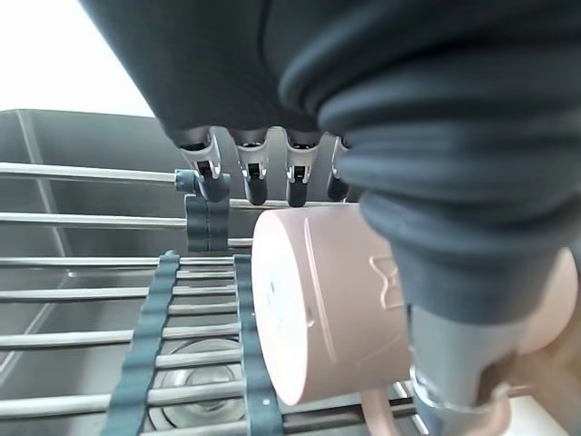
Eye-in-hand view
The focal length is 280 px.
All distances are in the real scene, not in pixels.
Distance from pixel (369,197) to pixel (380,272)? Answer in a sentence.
The distance of pixel (380,272) from pixel (369,197) is about 3.1 cm.

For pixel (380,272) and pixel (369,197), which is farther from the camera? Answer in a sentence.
Between pixel (380,272) and pixel (369,197), the object deeper in the scene is pixel (380,272).

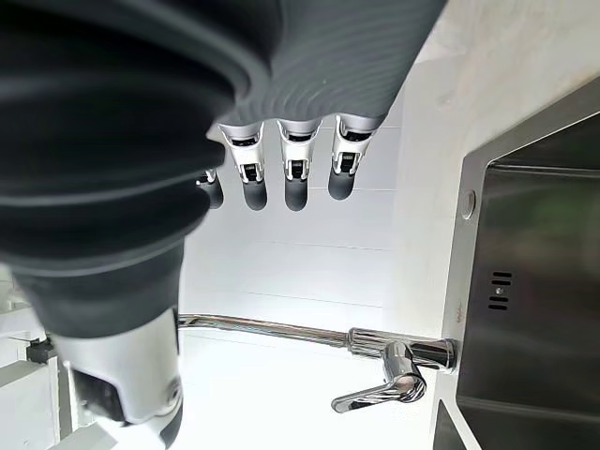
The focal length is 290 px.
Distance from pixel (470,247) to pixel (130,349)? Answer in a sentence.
The distance of pixel (130,349) from pixel (470,247) is about 40.4 cm.

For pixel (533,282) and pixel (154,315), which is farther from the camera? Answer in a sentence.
Between pixel (533,282) and pixel (154,315), the object deeper in the scene is pixel (533,282).

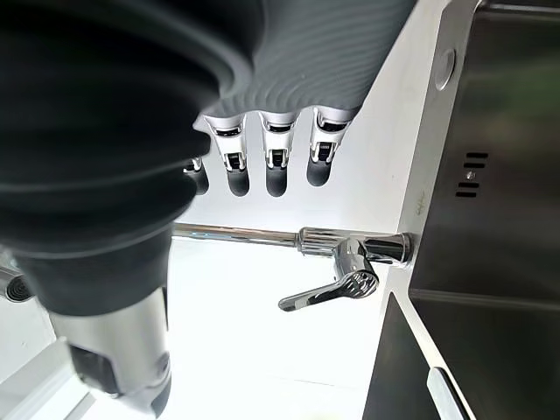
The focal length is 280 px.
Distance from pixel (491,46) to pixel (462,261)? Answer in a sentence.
The distance of pixel (462,261) from pixel (491,46) is about 21.7 cm.

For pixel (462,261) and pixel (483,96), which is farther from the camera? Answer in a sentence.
Between pixel (462,261) and pixel (483,96), the object deeper in the scene is pixel (462,261).

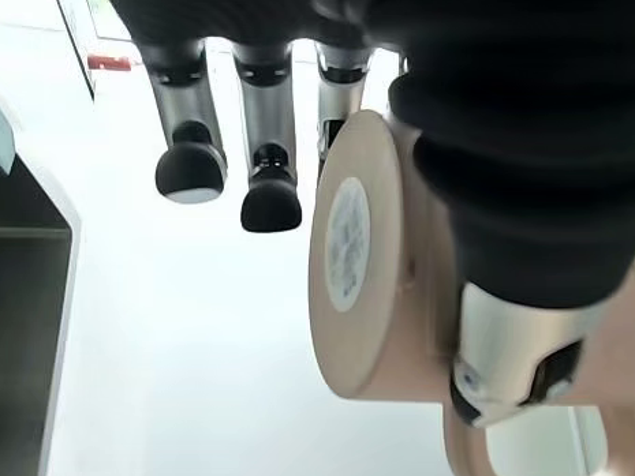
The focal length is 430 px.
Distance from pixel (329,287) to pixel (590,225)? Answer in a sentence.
The distance of pixel (590,225) from pixel (329,287) is about 7.6 cm.

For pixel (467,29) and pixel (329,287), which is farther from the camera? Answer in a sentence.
Between pixel (467,29) and pixel (329,287), the object deeper in the scene is pixel (329,287).

